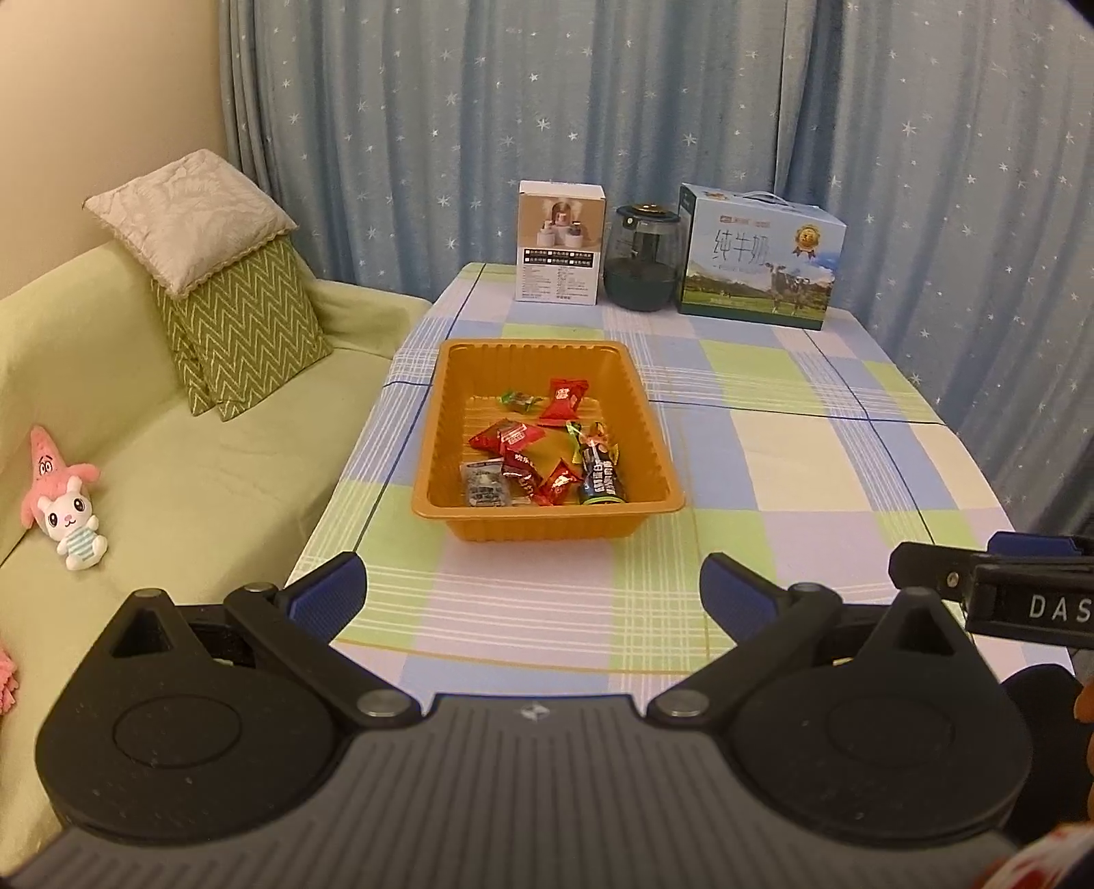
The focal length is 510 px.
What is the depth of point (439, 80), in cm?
96.5
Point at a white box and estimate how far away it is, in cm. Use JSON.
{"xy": [560, 217], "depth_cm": 73.9}
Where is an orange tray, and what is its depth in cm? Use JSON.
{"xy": [476, 371], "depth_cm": 59.0}
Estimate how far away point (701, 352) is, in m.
0.714
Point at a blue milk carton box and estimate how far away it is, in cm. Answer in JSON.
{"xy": [761, 254], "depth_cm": 74.2}
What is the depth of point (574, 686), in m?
0.334
